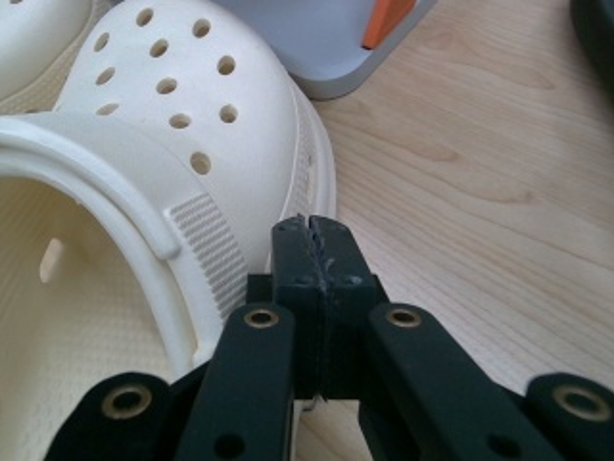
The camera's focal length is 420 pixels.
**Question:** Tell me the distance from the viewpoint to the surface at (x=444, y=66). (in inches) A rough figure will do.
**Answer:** Roughly 8 in.

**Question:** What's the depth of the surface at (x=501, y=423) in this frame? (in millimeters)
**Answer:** Depth: 52 mm.

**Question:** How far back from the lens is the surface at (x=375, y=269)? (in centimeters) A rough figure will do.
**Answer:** That's 17 cm.

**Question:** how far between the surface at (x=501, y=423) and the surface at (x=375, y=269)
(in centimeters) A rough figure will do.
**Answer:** Roughly 12 cm.

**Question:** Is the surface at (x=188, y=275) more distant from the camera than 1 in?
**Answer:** yes

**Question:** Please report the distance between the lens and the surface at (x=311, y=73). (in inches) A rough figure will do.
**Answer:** Roughly 8 in from the viewpoint.

